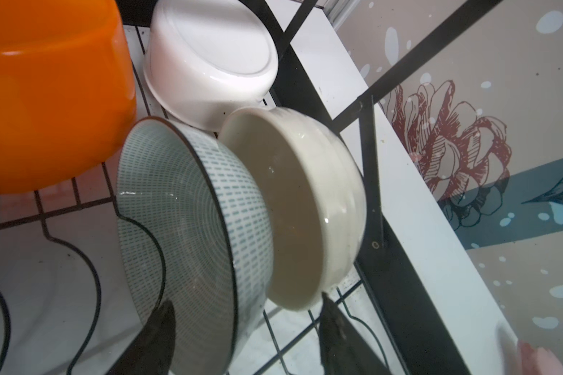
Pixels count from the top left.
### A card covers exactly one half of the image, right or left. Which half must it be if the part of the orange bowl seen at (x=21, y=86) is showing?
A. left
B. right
B

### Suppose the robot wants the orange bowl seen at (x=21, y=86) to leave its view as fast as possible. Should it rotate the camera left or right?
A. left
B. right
B

